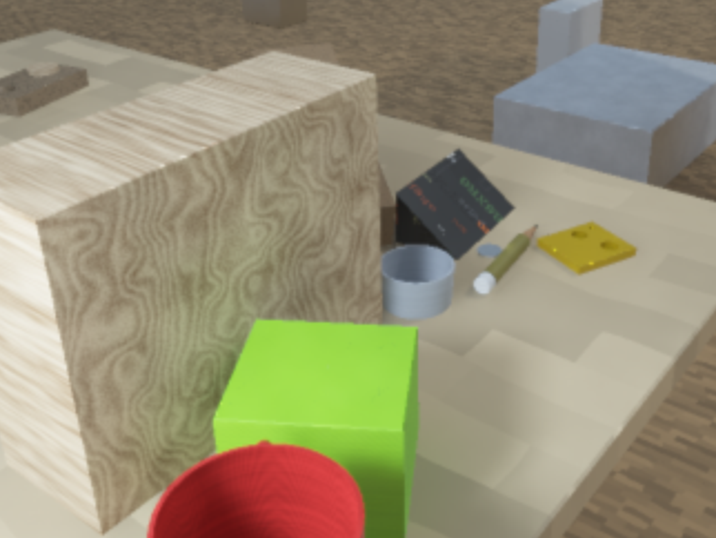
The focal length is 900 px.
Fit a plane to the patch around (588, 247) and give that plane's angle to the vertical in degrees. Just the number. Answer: 87
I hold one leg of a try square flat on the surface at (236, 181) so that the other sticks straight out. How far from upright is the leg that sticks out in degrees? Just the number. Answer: 90
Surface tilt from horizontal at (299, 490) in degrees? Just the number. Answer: 89
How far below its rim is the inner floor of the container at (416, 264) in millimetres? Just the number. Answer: 30
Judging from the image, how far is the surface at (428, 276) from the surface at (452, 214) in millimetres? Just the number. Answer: 86
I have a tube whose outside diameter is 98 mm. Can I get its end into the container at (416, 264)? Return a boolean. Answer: False
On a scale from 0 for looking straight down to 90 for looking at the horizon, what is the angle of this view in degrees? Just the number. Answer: 59
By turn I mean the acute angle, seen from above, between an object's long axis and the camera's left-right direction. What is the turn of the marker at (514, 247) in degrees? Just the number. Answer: 58
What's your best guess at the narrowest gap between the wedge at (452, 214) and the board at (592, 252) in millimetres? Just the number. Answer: 47
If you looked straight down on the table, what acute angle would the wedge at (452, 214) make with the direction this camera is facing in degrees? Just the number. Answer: 36
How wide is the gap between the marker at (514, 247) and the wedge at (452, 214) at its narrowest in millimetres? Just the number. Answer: 31
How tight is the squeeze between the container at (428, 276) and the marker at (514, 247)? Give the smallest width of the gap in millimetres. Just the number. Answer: 19
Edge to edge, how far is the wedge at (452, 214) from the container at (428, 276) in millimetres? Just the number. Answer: 42
